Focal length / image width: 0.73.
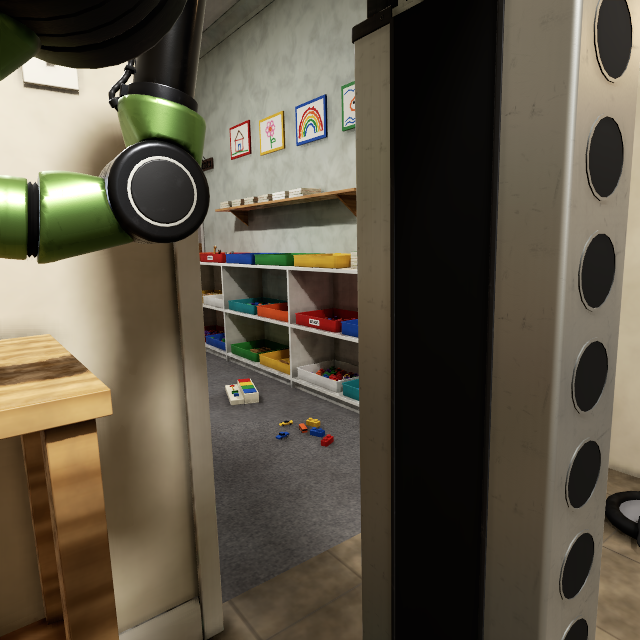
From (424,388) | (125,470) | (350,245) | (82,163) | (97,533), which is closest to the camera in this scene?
(424,388)

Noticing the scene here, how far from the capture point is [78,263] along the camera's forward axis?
0.89 metres

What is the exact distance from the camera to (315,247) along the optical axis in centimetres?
332.0

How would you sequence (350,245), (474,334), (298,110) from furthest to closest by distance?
1. (298,110)
2. (350,245)
3. (474,334)

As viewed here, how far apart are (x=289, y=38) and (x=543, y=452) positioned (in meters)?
3.55

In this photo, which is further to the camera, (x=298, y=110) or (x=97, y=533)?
(x=298, y=110)

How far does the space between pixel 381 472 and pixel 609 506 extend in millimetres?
1400

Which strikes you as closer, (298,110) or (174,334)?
(174,334)

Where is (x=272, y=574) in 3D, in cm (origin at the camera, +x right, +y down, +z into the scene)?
(-13.5, 72.4, 135.5)

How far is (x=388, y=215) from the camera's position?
0.51m

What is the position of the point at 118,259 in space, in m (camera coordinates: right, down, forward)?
(-0.393, -0.118, 0.930)

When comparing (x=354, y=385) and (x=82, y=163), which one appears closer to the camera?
(x=82, y=163)

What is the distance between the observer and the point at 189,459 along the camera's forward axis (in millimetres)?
1064

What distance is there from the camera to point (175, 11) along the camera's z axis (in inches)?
7.94

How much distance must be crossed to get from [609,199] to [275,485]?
168.1 centimetres

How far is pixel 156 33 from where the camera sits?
201mm

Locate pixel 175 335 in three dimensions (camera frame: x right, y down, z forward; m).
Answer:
(-0.308, 0.033, 1.017)

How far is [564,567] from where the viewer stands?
1.422 ft

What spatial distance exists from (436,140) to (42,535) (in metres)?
0.89

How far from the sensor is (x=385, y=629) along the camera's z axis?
1.978 feet

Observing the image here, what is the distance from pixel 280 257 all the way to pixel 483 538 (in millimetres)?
2674

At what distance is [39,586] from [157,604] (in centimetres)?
26.2

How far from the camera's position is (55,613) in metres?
0.85
